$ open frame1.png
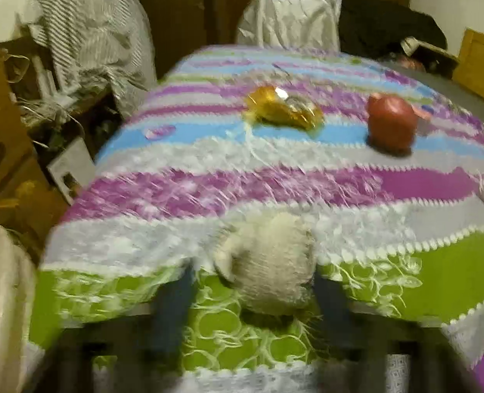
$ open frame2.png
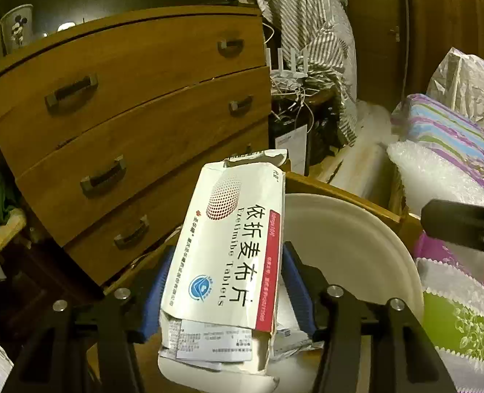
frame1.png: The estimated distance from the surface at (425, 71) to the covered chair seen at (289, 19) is 1.052 meters.
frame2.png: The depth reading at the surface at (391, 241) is 0.203 meters.
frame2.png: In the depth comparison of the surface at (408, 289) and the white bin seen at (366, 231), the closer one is the surface at (408, 289).
